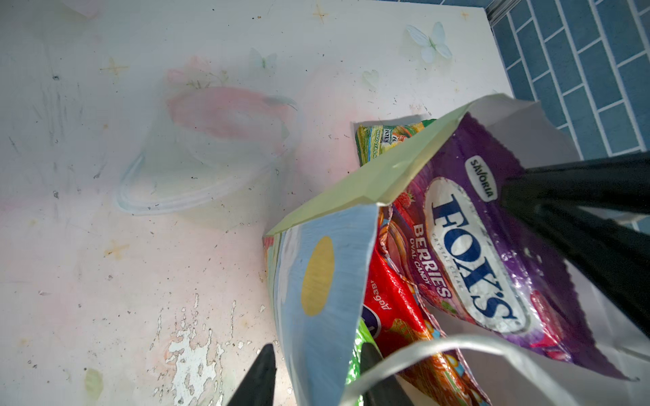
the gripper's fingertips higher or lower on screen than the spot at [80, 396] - Higher.
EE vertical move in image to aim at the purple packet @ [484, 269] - Up.
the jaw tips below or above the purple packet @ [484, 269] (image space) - Below.
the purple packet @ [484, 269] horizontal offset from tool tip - 7.5 cm right.
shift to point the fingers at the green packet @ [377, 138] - 9.3 cm right; 3.1 cm up.
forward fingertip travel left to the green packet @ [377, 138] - 29.8 cm.
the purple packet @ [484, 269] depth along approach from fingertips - 1.9 cm.
